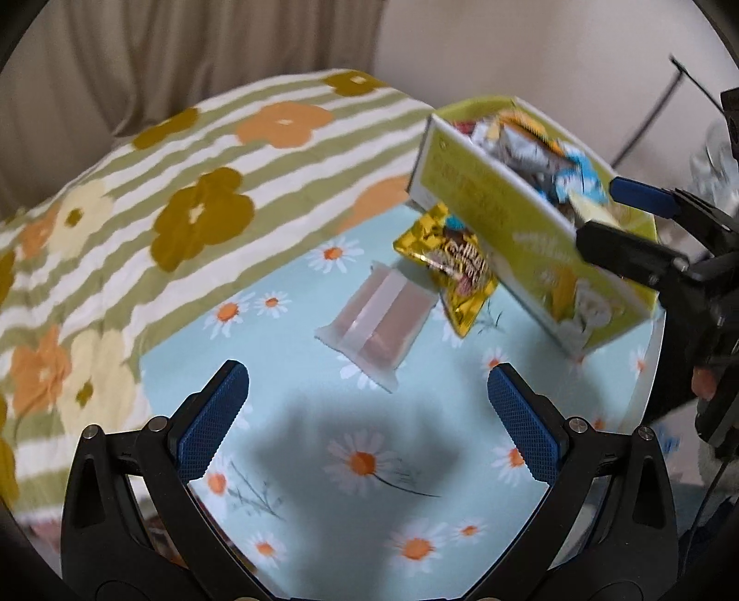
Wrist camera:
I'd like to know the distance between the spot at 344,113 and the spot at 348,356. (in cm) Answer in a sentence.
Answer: A straight line from the spot at 344,113 to the spot at 348,356 would be 81.1 cm long.
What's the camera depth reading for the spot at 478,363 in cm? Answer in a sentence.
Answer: In this image, the depth of the spot at 478,363 is roughly 26.3 cm.
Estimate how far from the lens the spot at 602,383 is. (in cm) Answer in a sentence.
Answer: The depth at the spot at 602,383 is 25.6 cm.
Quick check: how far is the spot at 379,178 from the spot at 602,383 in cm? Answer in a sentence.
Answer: The actual distance between the spot at 379,178 and the spot at 602,383 is close to 58.7 cm.
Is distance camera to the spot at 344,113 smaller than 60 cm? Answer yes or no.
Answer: no
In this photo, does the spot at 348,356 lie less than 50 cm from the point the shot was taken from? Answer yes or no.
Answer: yes
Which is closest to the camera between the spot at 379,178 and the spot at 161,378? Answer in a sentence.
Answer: Depth-wise, of the spot at 379,178 and the spot at 161,378, the nearer is the spot at 161,378.
